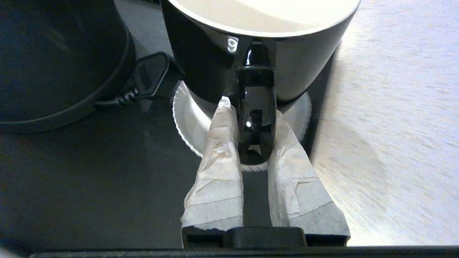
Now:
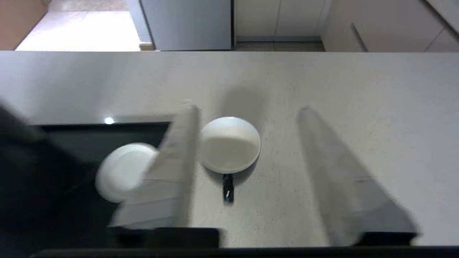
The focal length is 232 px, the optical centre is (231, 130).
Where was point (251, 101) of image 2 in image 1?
out of view
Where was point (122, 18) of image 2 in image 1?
out of view
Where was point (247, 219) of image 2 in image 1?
out of view
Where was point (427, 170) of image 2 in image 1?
out of view
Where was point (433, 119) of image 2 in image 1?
out of view
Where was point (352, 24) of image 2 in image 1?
out of view
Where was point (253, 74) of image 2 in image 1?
out of view
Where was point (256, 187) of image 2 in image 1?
out of view
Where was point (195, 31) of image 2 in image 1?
out of view
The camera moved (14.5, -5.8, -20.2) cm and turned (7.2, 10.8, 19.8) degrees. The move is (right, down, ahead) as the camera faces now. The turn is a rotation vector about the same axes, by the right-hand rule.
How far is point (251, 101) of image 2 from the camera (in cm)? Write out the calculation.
In image 1: out of view, so can't triangulate
Estimated depth ≈ 48.2 cm
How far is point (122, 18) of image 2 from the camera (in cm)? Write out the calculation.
In image 1: out of view, so can't triangulate
Estimated depth ≈ 223.0 cm
